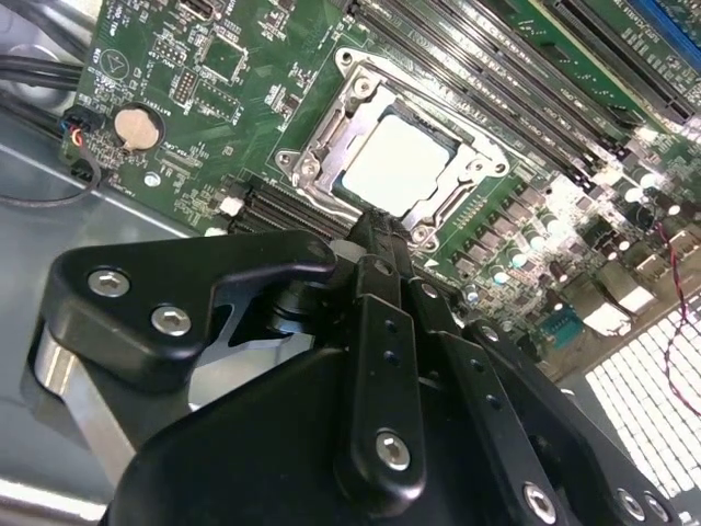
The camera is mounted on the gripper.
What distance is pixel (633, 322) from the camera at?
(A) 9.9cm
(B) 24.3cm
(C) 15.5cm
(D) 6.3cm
B
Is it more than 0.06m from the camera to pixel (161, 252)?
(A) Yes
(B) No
A
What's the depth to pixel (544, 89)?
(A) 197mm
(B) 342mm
A
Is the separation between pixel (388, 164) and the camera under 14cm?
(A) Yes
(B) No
B
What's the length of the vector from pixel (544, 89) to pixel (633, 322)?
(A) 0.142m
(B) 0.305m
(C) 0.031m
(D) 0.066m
A
